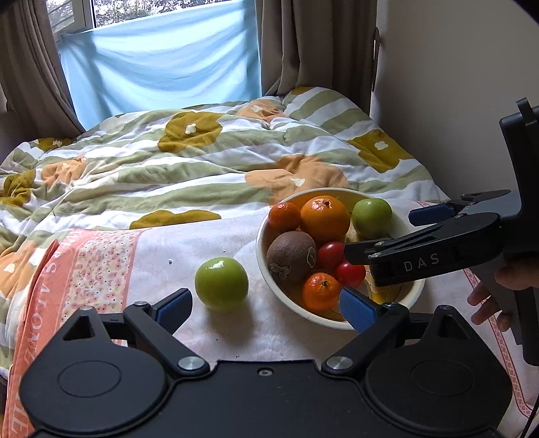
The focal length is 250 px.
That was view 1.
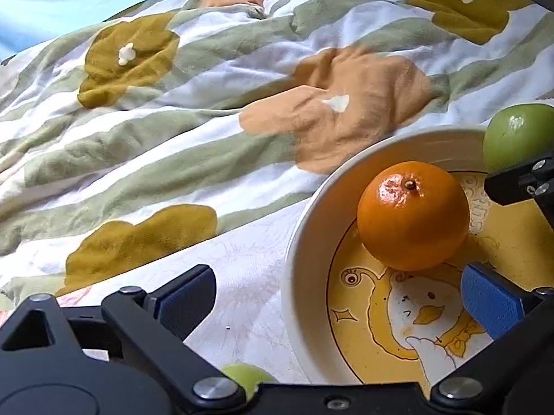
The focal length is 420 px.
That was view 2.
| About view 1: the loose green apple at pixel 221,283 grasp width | 54 mm. |
